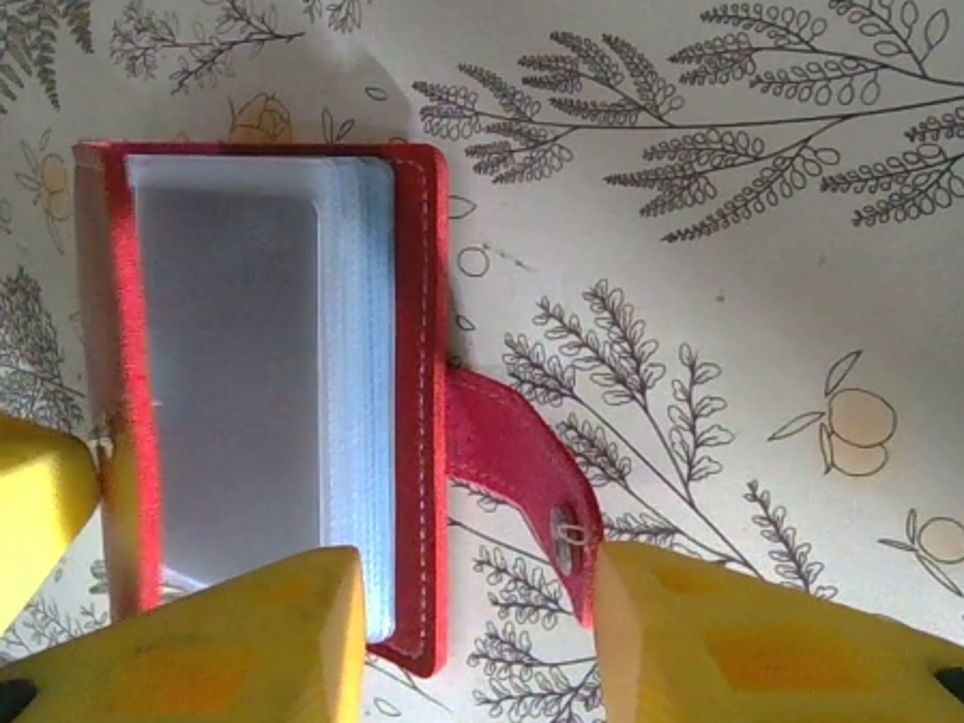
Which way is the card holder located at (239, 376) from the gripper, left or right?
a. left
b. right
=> a.
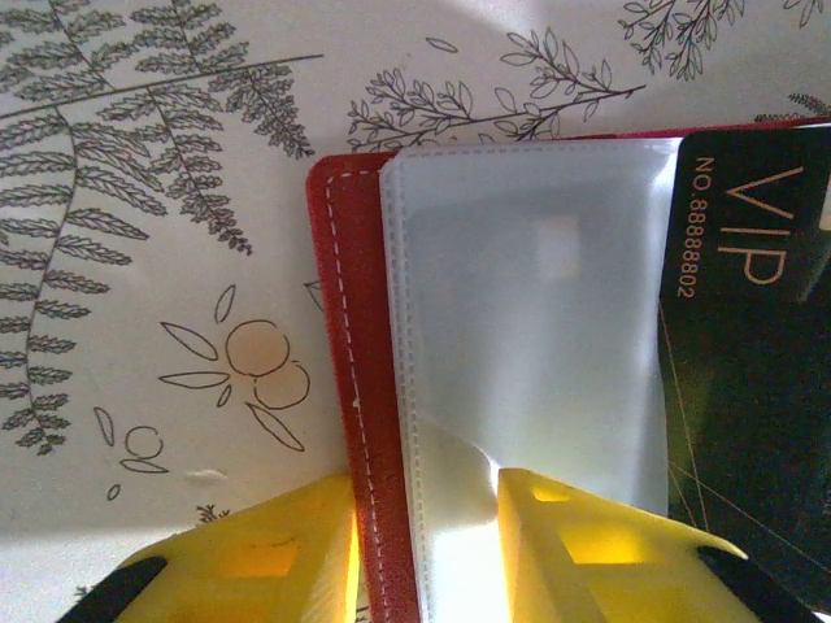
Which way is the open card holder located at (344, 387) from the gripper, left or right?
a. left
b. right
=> a.
